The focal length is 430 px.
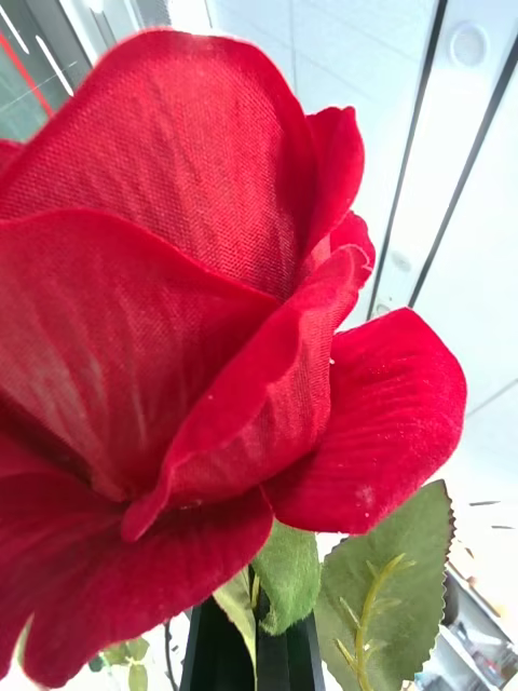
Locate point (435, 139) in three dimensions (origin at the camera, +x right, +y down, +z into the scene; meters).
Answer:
(0.813, -0.937, 1.907)

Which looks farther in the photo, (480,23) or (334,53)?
(334,53)

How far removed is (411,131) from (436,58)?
351 mm

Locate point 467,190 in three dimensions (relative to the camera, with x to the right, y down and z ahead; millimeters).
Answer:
(995, -732, 1978)

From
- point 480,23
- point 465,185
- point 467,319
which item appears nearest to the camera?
point 480,23

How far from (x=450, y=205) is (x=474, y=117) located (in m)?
0.48

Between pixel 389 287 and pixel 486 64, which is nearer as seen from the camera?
pixel 486 64

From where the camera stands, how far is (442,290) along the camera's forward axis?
104.83 inches

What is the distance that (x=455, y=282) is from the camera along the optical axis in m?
2.51

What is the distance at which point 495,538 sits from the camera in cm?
469.9

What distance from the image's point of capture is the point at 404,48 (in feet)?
5.58

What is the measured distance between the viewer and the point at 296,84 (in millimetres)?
2304

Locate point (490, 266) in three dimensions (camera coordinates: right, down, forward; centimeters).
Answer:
(123.0, -41.9, 221.0)

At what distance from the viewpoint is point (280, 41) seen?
215.1 centimetres

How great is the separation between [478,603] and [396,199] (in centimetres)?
459.9

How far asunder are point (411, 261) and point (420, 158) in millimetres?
768

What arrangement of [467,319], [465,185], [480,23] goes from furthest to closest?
[467,319], [465,185], [480,23]

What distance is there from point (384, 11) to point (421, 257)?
1.32m

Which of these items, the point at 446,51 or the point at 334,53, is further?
the point at 334,53

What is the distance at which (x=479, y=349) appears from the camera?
280.8 cm

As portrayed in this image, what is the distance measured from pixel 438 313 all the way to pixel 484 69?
1609 millimetres

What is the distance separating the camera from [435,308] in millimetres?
2854

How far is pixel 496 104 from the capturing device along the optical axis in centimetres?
158.9
